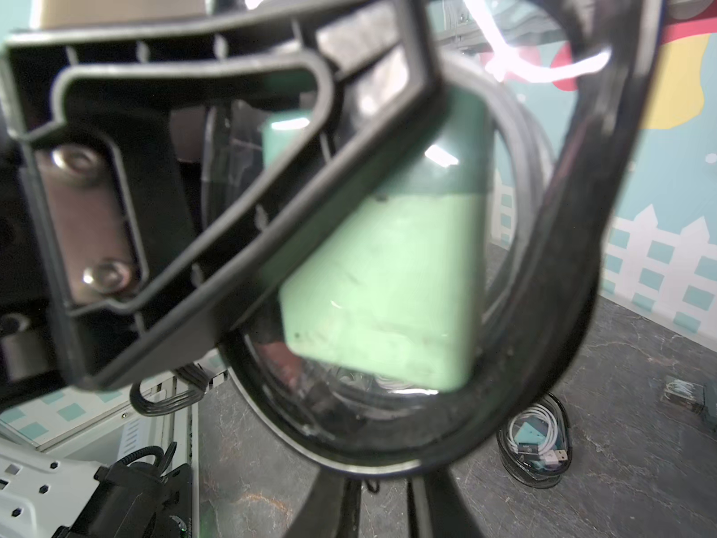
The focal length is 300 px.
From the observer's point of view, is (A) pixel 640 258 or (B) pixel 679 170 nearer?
(B) pixel 679 170

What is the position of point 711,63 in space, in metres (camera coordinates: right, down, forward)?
(0.422, -0.228, 0.323)

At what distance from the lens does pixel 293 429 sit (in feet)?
0.22

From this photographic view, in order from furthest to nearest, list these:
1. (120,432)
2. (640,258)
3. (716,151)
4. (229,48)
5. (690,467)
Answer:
(120,432), (640,258), (716,151), (690,467), (229,48)

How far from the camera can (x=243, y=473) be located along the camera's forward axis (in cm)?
45.7

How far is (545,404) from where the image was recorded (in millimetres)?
379

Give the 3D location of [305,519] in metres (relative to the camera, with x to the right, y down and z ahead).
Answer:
(-0.011, 0.048, 0.064)

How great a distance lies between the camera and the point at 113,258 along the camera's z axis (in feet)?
0.21

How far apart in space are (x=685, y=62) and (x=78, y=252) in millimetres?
591

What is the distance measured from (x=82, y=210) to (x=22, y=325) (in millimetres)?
26

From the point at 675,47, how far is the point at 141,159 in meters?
0.58

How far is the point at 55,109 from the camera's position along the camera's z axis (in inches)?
2.25

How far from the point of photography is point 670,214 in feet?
1.36

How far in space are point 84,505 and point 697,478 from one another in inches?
24.63

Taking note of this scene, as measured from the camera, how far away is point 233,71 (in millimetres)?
48

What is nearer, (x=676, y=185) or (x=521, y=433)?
(x=521, y=433)

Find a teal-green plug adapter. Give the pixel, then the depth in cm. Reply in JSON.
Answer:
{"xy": [388, 279], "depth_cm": 5.1}

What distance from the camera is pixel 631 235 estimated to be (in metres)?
0.47
